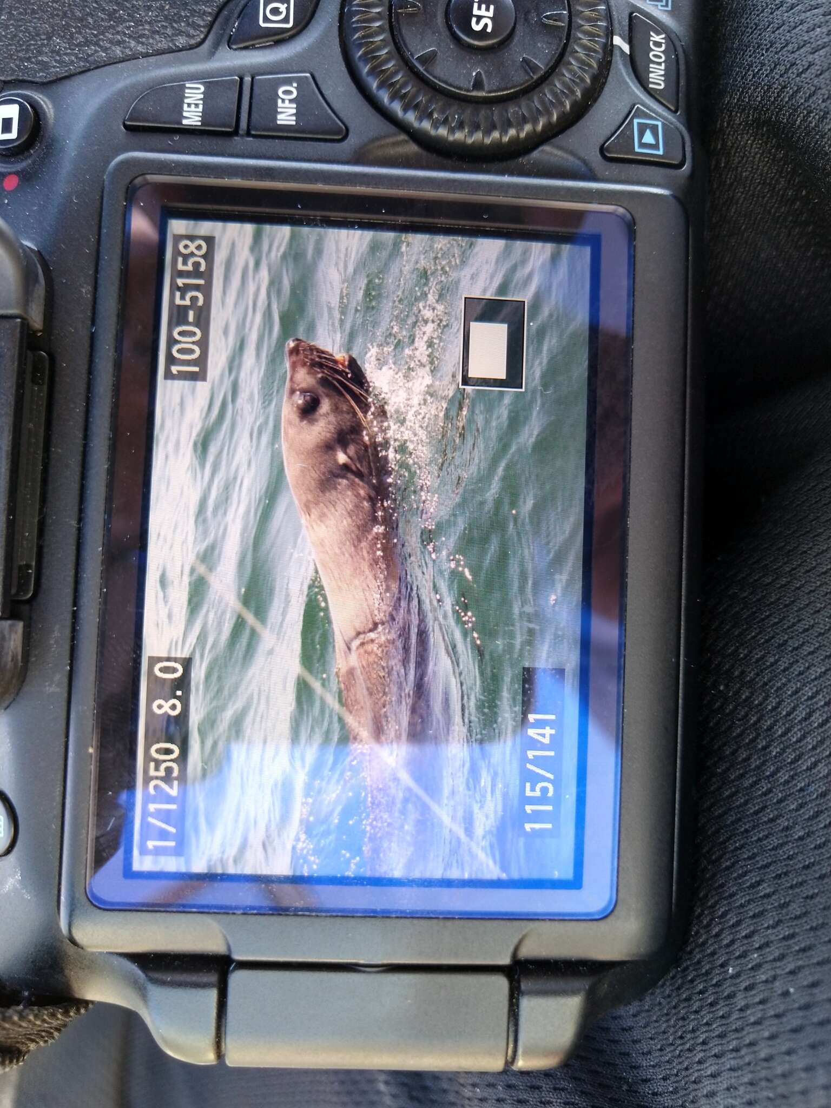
- Which is larger when measured along its greatest length, the menu button @ (188,106) or the screen bezel @ (139,460)? Use a full sentence.
- Comparing the menu button @ (188,106) with the screen bezel @ (139,460) by longest dimension, the larger is the screen bezel.
- Estimate depth: the screen bezel @ (139,460). A rough figure will do. Use a full sentence.
- The screen bezel @ (139,460) lies at roughly 14 cm from the camera.
